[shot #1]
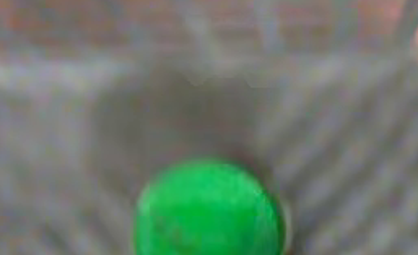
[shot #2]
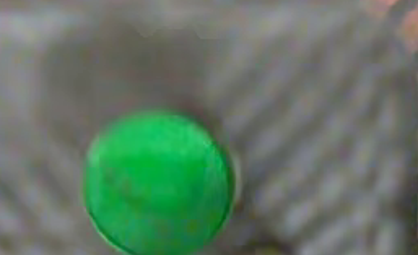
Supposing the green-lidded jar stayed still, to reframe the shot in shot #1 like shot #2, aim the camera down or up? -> Down
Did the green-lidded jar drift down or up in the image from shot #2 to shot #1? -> Down
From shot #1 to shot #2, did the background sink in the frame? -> No
